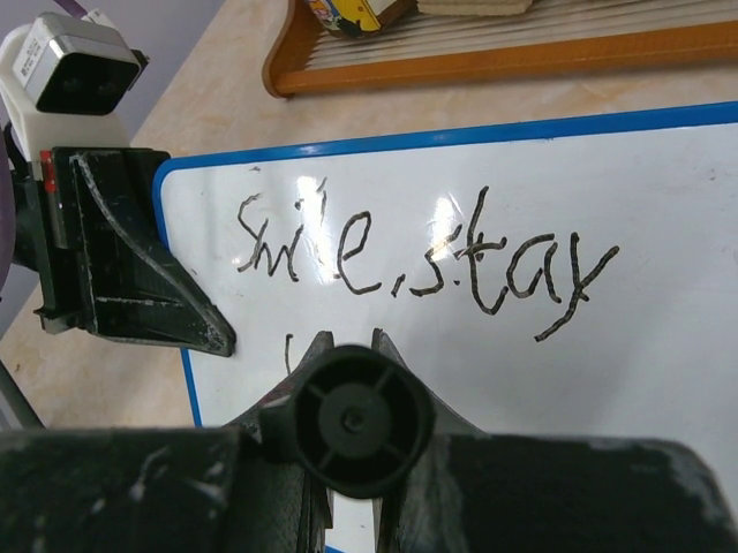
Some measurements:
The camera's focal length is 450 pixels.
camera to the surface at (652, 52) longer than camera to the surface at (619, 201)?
Yes.
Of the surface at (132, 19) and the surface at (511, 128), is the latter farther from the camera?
No.
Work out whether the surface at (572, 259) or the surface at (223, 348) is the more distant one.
It's the surface at (223, 348).
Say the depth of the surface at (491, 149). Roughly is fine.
The surface at (491, 149) sits about 0.15 meters away.
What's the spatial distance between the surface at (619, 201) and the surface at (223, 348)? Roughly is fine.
It comes to 0.19 meters.
